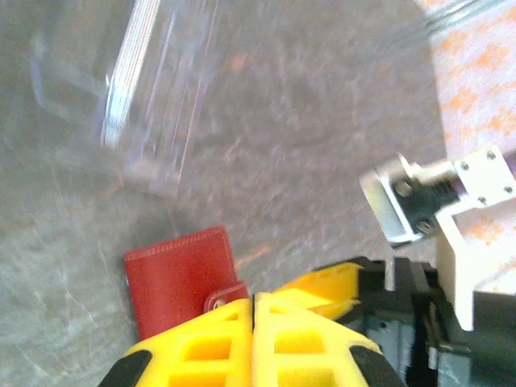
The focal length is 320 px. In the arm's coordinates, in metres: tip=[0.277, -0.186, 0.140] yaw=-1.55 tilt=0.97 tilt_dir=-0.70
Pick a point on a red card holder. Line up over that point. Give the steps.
Red card holder: at (178, 277)
Where the gripper would land: (106, 289)
Error right in the image ≈ 0.040 m
Error up in the image ≈ 0.006 m
Image right, in the arm's axes = (cos(yaw), sin(yaw)) = (cos(-1.55), sin(-1.55)) = (0.021, -1.000)
Image up, in the arm's axes = (-sin(yaw), cos(yaw)) = (1.000, 0.021)
Move = error right × image right + error up × image up = 0.040 × (0.021, -1.000) + 0.006 × (1.000, 0.021) = (0.007, -0.040) m
Goal = tip + move = (0.277, -0.186) + (0.007, -0.040) = (0.284, -0.226) m
Distance to move = √(0.007² + (-0.040)²) = 0.041 m
Lined up before moving (within 0.02 m)? 0.041 ≥ 0.02, so no
